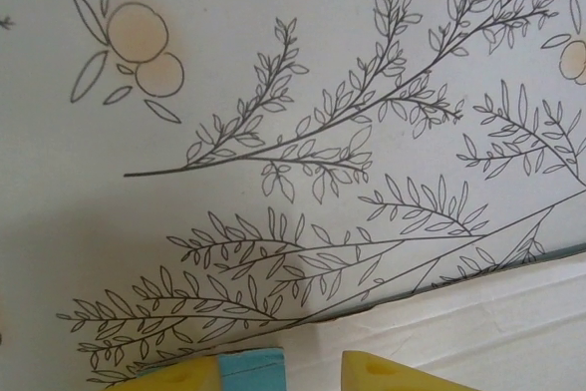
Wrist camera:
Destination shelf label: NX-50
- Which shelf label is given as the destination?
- NX-50
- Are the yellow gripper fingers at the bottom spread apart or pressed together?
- Spread apart
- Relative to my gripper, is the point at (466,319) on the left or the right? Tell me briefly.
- Right, no doubt.
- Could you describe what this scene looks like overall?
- A pale surface printed with dark line drawings of leafy branches and a few soft orange round shapes fills most of the view. A plain white, slightly creased item lies along the lower right. Two yellow pieces and a patch of blue show at the bottom edge.
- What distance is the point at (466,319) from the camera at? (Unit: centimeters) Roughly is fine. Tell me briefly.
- Looks like 12 centimetres.
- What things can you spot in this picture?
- A pale surface with a botanical print, a white creased item, a blue patch and two yellow gripper fingers.
